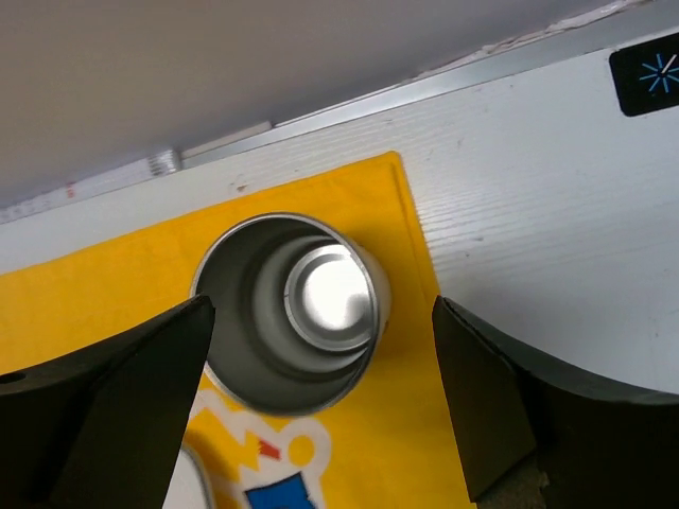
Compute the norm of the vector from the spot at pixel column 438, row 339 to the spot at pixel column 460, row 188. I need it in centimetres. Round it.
11 cm
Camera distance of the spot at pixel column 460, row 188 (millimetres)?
225 mm
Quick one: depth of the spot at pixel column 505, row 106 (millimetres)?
220 mm
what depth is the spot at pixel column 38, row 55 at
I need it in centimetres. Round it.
16 cm
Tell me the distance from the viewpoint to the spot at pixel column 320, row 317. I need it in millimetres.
231 mm
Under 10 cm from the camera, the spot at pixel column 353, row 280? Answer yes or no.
no
